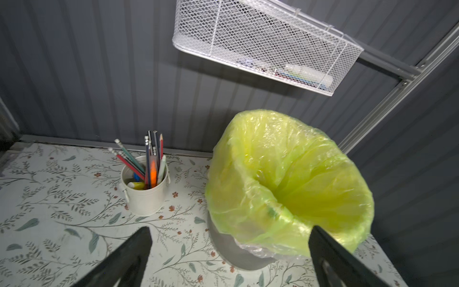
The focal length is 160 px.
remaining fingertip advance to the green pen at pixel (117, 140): 24 centimetres
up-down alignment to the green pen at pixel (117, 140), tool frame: 6 centimetres down
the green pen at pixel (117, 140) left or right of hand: left
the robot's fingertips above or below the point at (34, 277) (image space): above
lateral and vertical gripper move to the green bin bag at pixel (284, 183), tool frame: 14 centimetres to the right, 19 centimetres down
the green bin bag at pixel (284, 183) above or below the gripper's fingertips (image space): above
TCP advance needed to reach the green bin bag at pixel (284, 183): 26 centimetres
